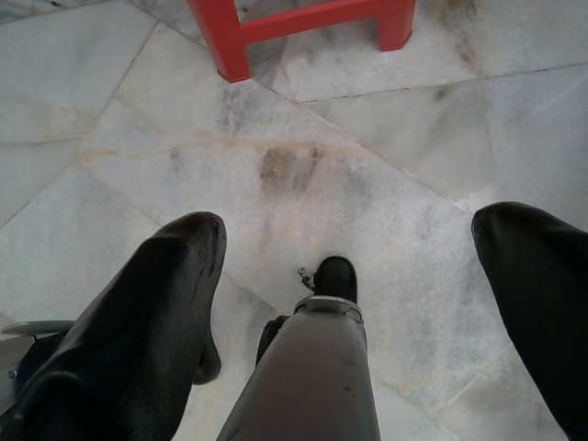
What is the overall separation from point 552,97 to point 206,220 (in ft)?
2.35

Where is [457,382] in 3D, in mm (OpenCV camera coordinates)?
(273, 276, 618)

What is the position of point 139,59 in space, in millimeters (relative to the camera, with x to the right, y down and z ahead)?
(-298, -303, 711)

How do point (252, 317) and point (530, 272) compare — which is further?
point (252, 317)

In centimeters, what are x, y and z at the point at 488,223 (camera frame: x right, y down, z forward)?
(5.0, 0.2, 9.5)

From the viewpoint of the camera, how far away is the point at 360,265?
0.64 meters

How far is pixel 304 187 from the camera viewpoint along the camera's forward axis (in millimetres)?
662

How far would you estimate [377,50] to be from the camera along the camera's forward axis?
2.130 feet

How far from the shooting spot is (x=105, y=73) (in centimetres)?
72.0

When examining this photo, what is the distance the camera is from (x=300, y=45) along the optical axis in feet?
2.19

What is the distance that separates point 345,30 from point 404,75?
132 mm

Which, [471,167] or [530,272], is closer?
[530,272]

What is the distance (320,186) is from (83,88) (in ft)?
1.66

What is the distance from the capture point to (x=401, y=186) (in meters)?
0.64

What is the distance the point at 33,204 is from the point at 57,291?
0.18 metres

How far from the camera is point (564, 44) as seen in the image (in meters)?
0.61

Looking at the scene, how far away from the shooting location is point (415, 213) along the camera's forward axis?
0.63 m

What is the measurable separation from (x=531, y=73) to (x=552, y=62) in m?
0.04

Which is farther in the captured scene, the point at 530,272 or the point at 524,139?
the point at 524,139

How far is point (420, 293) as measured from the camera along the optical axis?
2.063 feet

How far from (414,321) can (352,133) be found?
33.9cm
